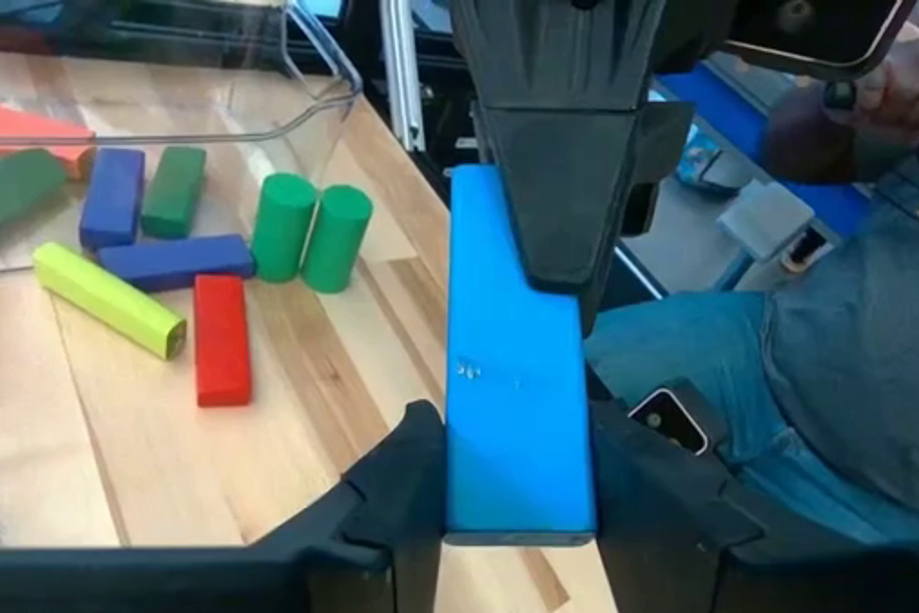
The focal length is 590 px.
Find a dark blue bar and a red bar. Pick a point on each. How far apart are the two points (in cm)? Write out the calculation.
Dark blue bar: pixel (169, 263), depth ~ 31.1 cm
Red bar: pixel (222, 340), depth ~ 29.4 cm
Gap across the image ~ 5.3 cm
Depth gap = 31.1 - 29.4 = 1.7 cm
Total distance = sqrt(gap across the image**2 + depth gap**2) = sqrt(5.3**2 + 1.7**2) = 5.6 cm
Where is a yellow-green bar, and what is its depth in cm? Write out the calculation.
Position in the image: (109, 298)
Opposite edges: (34, 254), (181, 344)
Apparent span = sqrt((181 - 34)**2 + (344 - 254)**2) = 172 px
True span ~ 7.8 cm
Depth = focal length * true span / apparent span = 590 * 7.8 / 172 = 26.8 cm
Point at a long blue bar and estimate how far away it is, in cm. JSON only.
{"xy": [517, 363], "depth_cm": 10.3}
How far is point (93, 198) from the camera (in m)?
0.312
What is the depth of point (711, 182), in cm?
258.1
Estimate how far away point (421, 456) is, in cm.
8.2
